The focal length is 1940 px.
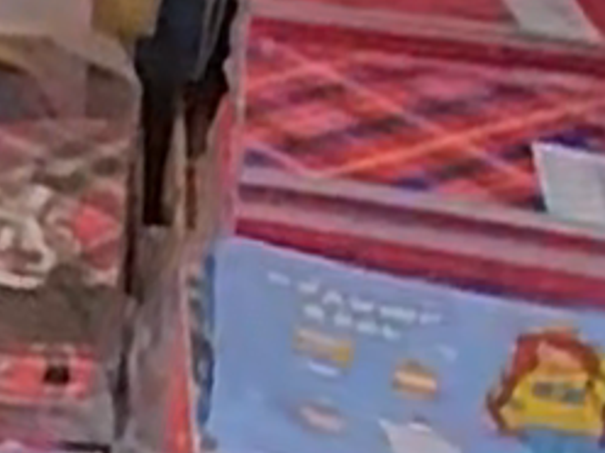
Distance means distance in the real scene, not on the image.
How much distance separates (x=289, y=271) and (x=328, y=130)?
0.341ft

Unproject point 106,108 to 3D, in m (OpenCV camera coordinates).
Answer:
(-0.104, -0.063, 1.024)

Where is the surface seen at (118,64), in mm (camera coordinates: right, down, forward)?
(-95, -84, 1005)

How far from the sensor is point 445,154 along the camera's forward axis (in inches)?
40.18

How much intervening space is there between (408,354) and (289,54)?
0.272 metres

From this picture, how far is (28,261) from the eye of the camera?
2.800 feet

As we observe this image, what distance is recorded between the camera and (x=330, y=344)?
0.897 meters

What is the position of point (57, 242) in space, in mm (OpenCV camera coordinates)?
(-110, 7, 869)

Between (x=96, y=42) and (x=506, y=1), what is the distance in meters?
0.360

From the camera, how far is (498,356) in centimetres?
92.0

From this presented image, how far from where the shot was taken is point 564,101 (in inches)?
46.04

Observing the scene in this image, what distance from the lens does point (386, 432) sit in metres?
0.812

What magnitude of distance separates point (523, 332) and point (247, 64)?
26.9 centimetres

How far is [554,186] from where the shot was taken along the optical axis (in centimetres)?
103.4

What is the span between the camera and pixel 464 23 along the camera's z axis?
48.63 inches

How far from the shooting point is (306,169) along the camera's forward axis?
3.196 ft

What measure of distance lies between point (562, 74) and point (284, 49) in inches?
6.94
